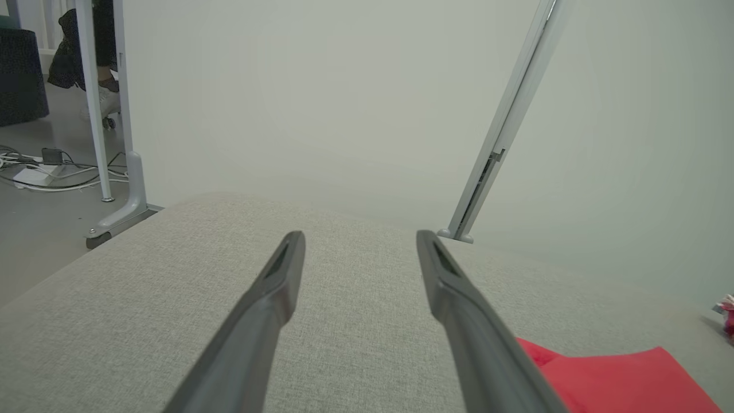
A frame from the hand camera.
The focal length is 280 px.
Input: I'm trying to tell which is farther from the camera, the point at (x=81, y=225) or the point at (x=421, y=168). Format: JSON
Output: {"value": "point at (x=81, y=225)"}
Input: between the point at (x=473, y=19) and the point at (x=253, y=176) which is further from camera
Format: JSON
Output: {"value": "point at (x=253, y=176)"}
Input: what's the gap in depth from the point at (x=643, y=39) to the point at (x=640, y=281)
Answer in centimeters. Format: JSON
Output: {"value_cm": 24.1}
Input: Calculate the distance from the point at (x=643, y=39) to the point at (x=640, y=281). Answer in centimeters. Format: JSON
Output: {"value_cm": 70.0}
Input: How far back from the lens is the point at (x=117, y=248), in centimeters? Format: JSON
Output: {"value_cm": 29.5}
